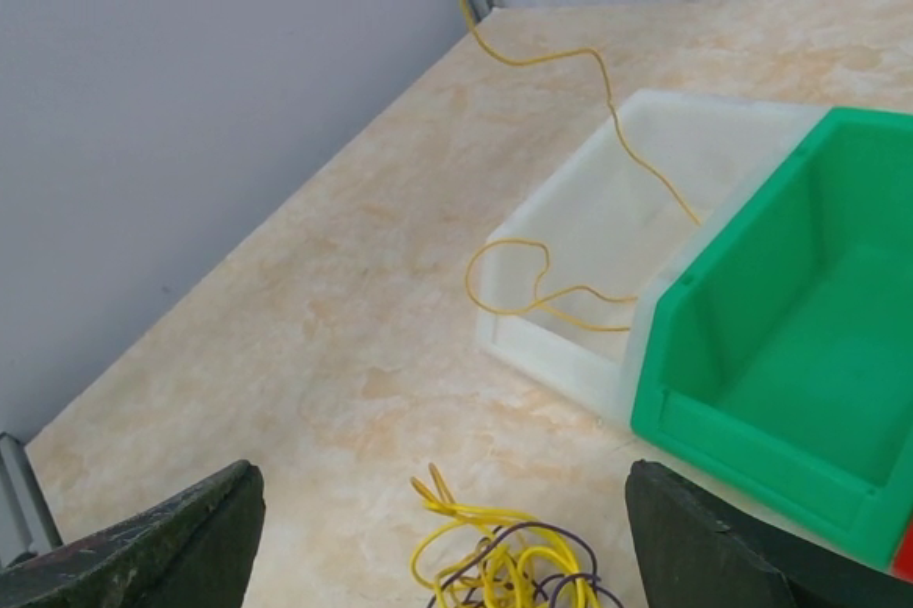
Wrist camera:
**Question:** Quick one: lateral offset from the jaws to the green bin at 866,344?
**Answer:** 7.9 inches to the right

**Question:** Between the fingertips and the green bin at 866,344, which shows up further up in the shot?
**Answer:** the green bin at 866,344

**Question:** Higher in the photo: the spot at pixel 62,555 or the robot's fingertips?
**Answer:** the robot's fingertips

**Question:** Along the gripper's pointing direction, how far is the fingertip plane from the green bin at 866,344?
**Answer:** 5.7 inches

